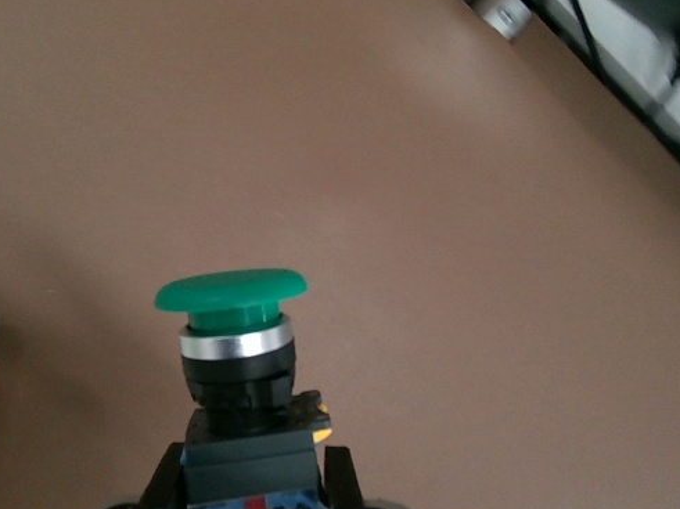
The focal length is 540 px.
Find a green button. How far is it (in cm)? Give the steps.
Position in the image: (226, 302)
Edges: (164, 310), (298, 295)
Size in pixels = √((298 - 164)² + (310 - 295)²) = 135 px
True size ≈ 3.4 cm
Distance from the camera = focal length · true size / size in pixels = 540 · 3.4 / 135 = 13.6 cm
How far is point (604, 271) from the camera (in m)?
0.445
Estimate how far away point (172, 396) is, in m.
0.374
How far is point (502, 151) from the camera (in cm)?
43.3
